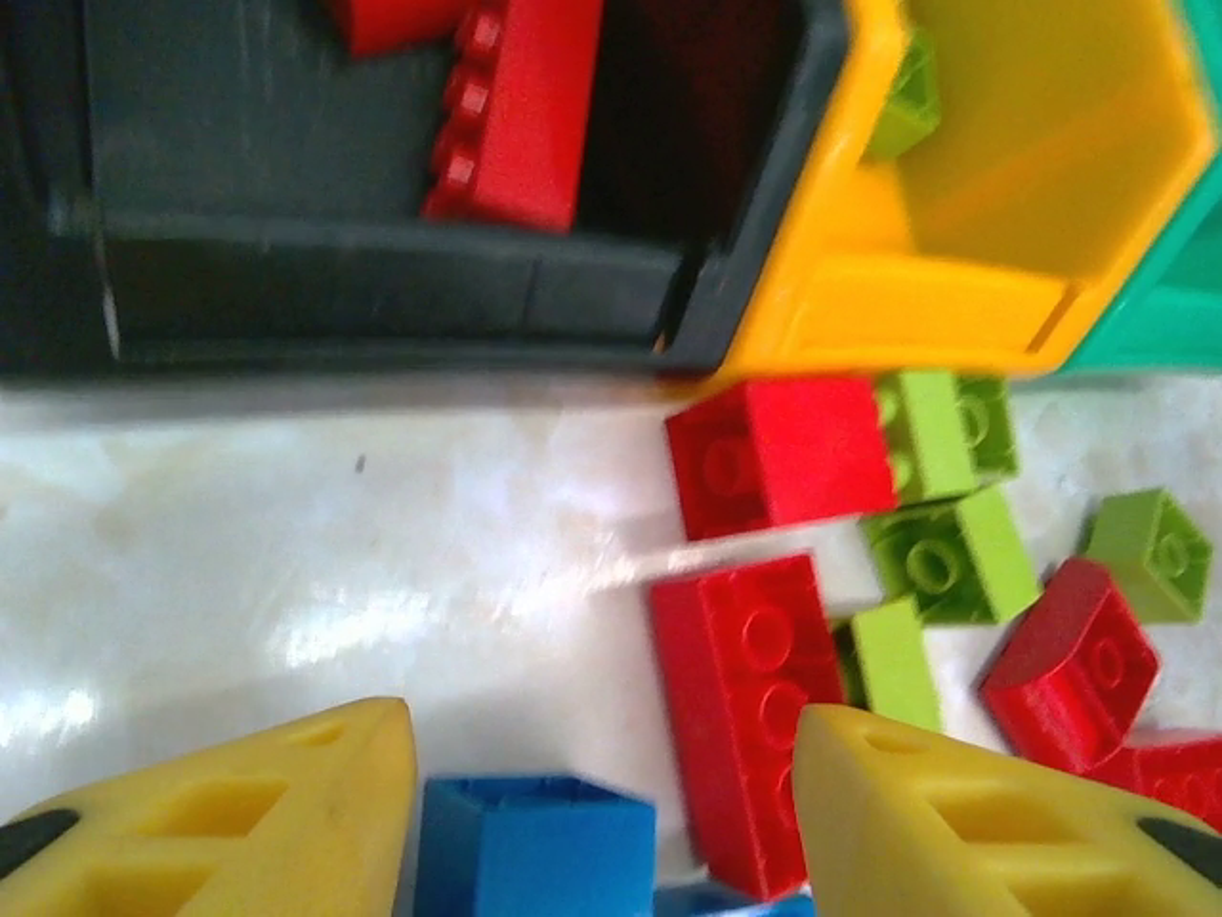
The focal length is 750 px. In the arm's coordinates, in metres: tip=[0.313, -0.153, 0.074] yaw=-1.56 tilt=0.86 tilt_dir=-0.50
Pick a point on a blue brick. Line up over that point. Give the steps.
Blue brick: pixel (535, 841)
Where the gripper would land: (449, 713)
Offset right in the image ≈ 0.005 m
Offset up in the image ≈ -0.017 m
Image right, in the arm's axes = (cos(yaw), sin(yaw)) = (cos(-1.56), sin(-1.56)) = (0.011, -1.000)
Image up, in the arm's axes = (-sin(yaw), cos(yaw)) = (1.000, 0.011)
Move = offset right · image right + offset up · image up = 0.005 · (0.011, -1.000) + (-0.017) · (1.000, 0.011) = (-0.017, -0.005) m
Target = tip + move = (0.313, -0.153) + (-0.017, -0.005) = (0.296, -0.158) m
Length of the move = √((-0.017)² + (-0.005)²) = 0.018 m
Lined up already (within 0.02 m)? 0.018 < 0.02, so yes
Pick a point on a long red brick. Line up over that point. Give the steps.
Long red brick: pixel (745, 717)
Where the gripper would land: (449, 713)
Offset right in the image ≈ 0.054 m
Offset up in the image ≈ -0.001 m
Image right, in the arm's axes = (cos(yaw), sin(yaw)) = (cos(-1.56), sin(-1.56)) = (0.011, -1.000)
Image up, in the arm's axes = (-sin(yaw), cos(yaw)) = (1.000, 0.011)
Move = offset right · image right + offset up · image up = 0.054 · (0.011, -1.000) + (-0.001) · (1.000, 0.011) = (0.000, -0.054) m
Target = tip + move = (0.313, -0.153) + (0.000, -0.054) = (0.313, -0.207) m
Length of the move = √(0.000² + (-0.054)²) = 0.054 m
Lined up already (within 0.02 m)? 0.054 ≥ 0.02, so no
